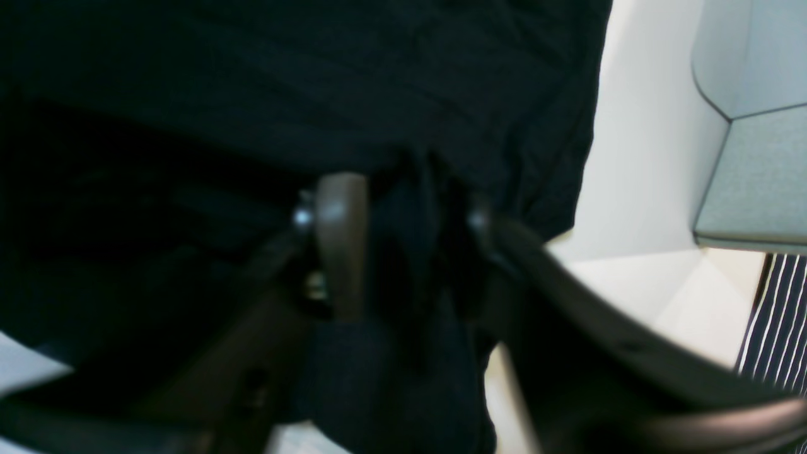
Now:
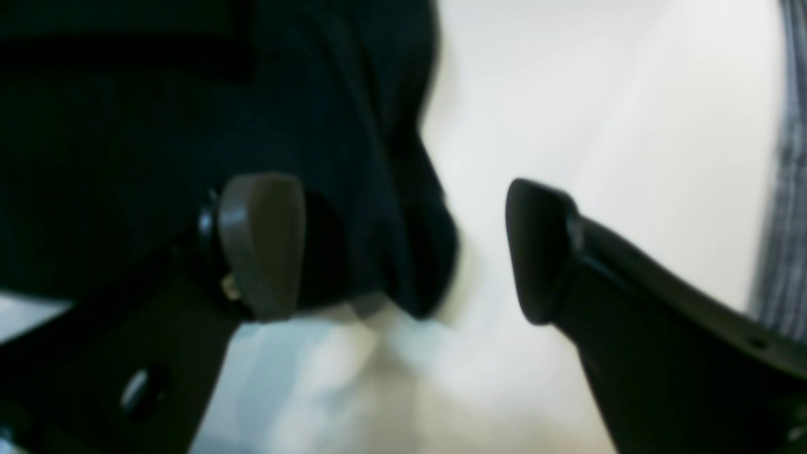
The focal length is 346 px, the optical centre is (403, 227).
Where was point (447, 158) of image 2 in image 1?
[497, 416]
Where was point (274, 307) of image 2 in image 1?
on the gripper
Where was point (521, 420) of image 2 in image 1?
out of view
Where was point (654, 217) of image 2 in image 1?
out of view
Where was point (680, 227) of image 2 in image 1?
out of view
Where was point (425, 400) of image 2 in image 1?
out of view
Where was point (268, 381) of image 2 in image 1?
out of view
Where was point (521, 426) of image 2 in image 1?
out of view
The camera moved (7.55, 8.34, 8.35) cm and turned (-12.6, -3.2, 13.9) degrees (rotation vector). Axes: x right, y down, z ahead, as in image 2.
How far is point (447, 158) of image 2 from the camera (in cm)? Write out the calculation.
In image 1: (497, 416)
Lens distortion: small
Without the rotation = (497, 416) rotated by (12.6, 3.2, -13.9) degrees = (541, 302)
Parallax in y = 302 − 158 = 144 px
Pixels from centre = 302 − 227 = 75 px
Depth = (focal length × move down − pixels from centre × move ahead) ÷ parallax = (346 × 8.34 − 75 × 8.35) ÷ 144 = (2885.64 − 626.25) ÷ 144 = 2259.39 ÷ 144 = 15.7 cm
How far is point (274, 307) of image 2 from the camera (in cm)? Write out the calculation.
In image 1: it moves with the camera, so can't triangulate
Estimated depth ≈ 8.0 cm
